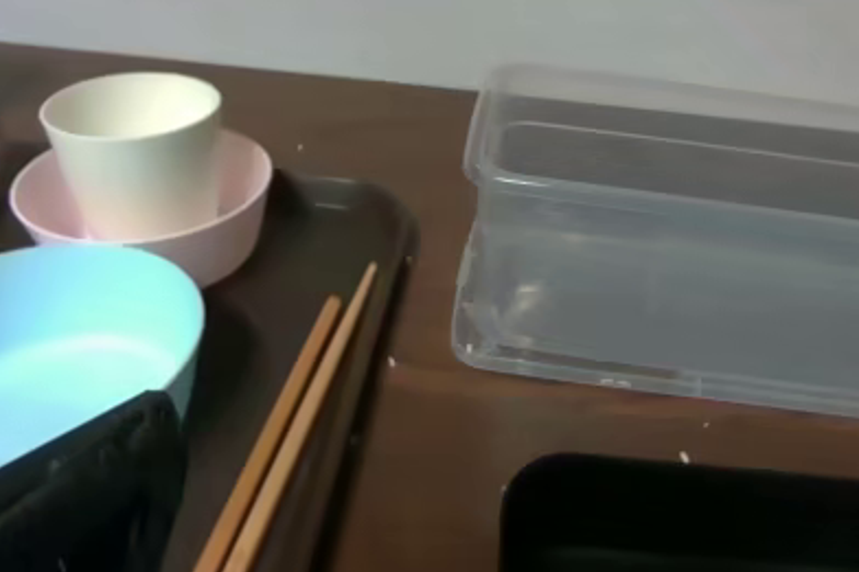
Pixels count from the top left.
**Question:** Judging by the image, which way, down or up, should the chopsticks @ (296, 426) go to reach the black bin @ (702, 524)?
**Answer:** Down.

**Question:** Toward which side of the frame must the chopsticks @ (296, 426) be moved to get to the black bin @ (702, 524)? Say left or right.
**Answer:** Right.

**Question:** gripper goes 10 inches forward, fingertips short of the chopsticks @ (296, 426)? Answer yes or no.
**Answer:** No.

